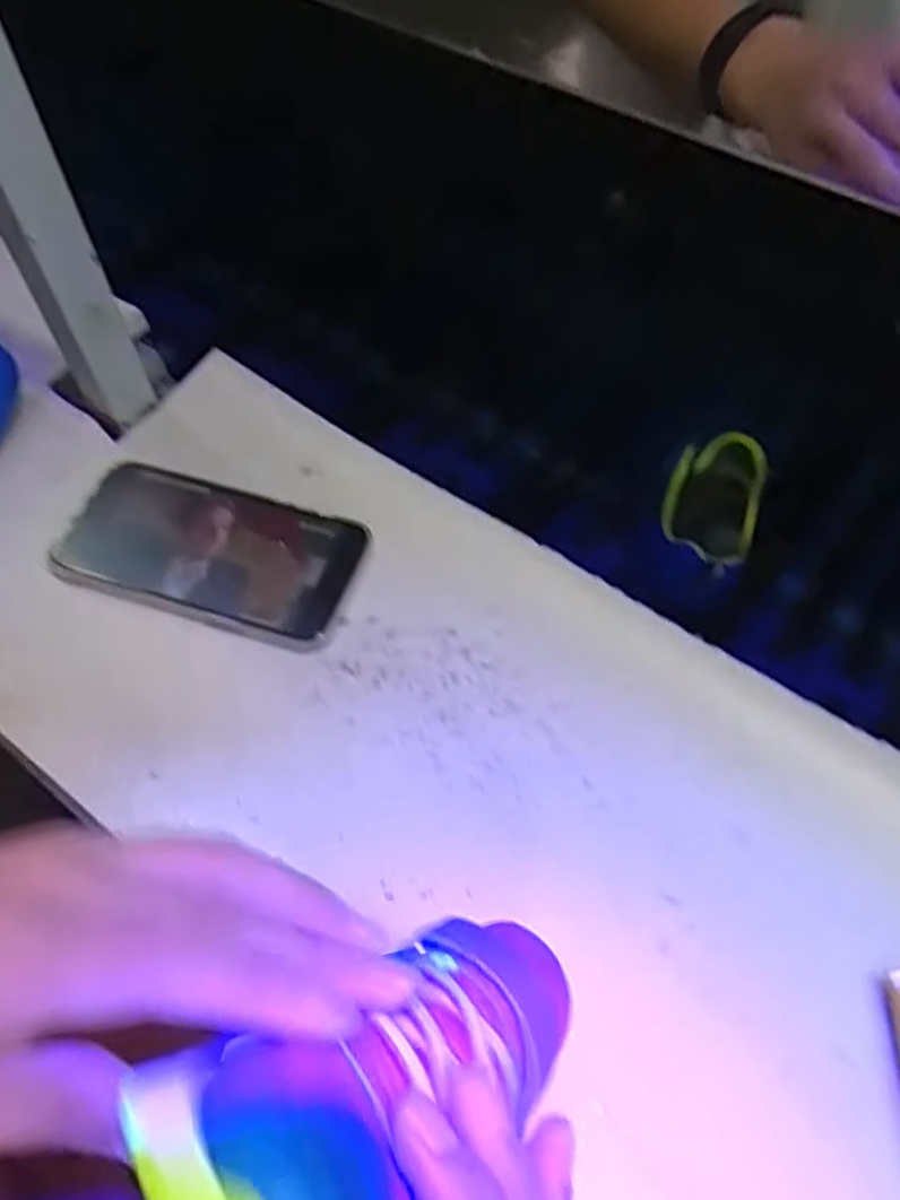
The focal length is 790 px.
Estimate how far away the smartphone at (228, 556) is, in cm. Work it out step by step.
Edge pixels: (74, 516), (347, 593)
True span across the view ≈ 15.6 cm
Span in the image = √((347 - 74)² + (593 - 516)²) = 284 px
Distance = focal length × true span / span in the image = 790 × 15.6 / 284 = 43.4 cm
